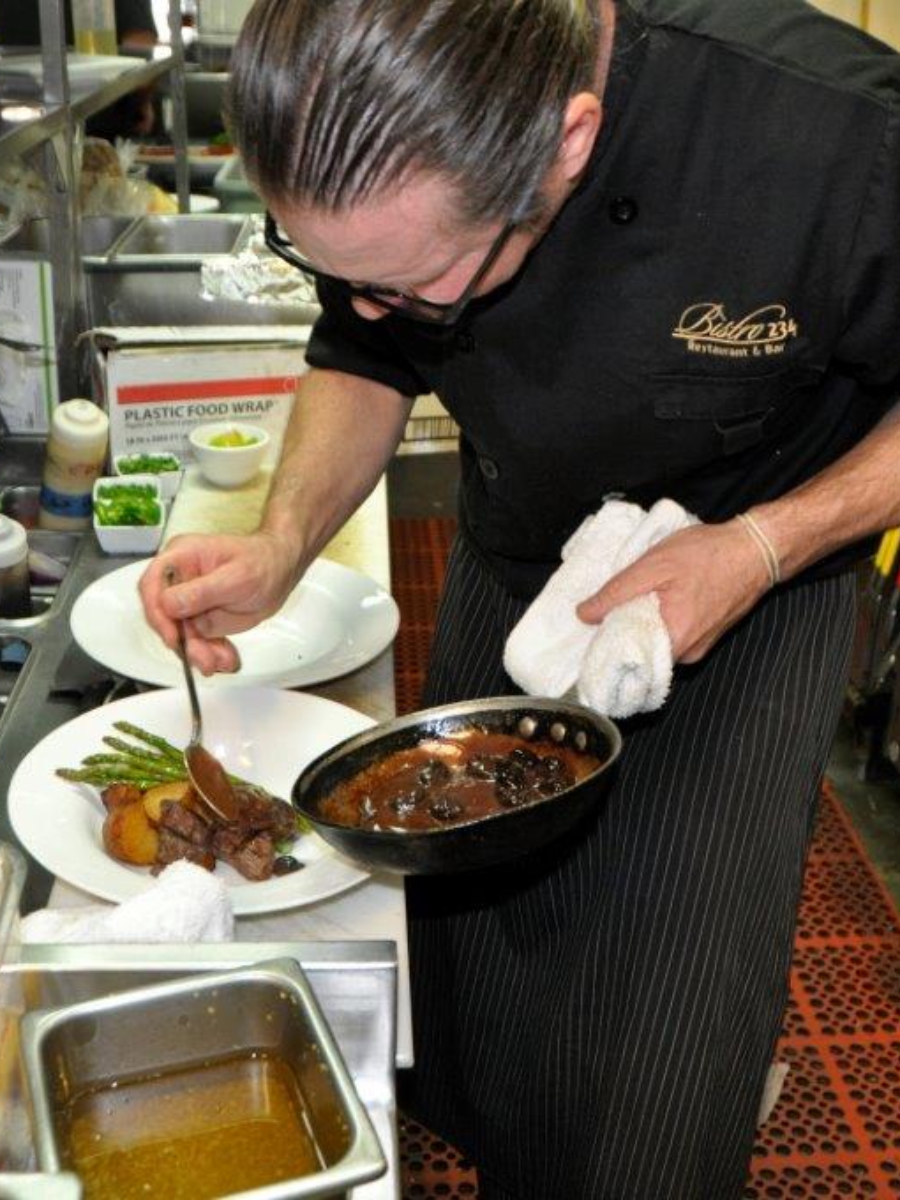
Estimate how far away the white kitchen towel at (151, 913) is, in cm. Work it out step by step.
Opposite edges: (20, 921), (234, 921)
True size ≈ 18.5 cm
Apparent size = 234 - 20 = 214 px
Focal length ≈ 1400 px
Depth = focal length · true size / apparent size = 1400 · 18.5 / 214 = 121.0 cm
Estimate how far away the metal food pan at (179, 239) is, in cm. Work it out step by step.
Opposite edges: (114, 245), (244, 239)
True size ≈ 32.8 cm
Apparent size = √((244 - 114)² + (245 - 239)²) = 130 px
Depth = focal length · true size / apparent size = 1400 · 32.8 / 130 = 353.2 cm
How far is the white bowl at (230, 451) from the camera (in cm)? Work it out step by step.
Opposite edges: (190, 452), (270, 452)
True size ≈ 14.0 cm
Apparent size = 270 - 190 = 80 px
Depth = focal length · true size / apparent size = 1400 · 14.0 / 80 = 245.0 cm
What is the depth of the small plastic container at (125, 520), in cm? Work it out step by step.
Opposite edges: (129, 475), (129, 556)
True size ≈ 13.4 cm
Apparent size = 556 - 475 = 81 px
Depth = focal length · true size / apparent size = 1400 · 13.4 / 81 = 231.6 cm
